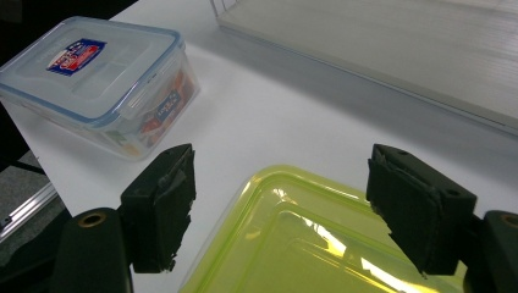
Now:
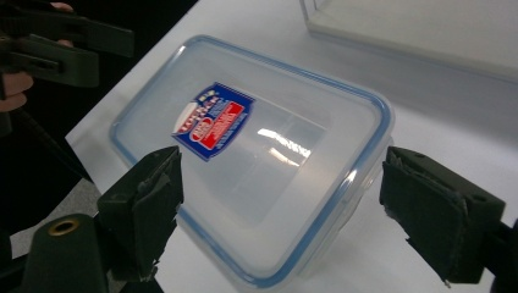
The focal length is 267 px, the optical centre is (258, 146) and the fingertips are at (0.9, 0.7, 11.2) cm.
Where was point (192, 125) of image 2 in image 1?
[62, 61]
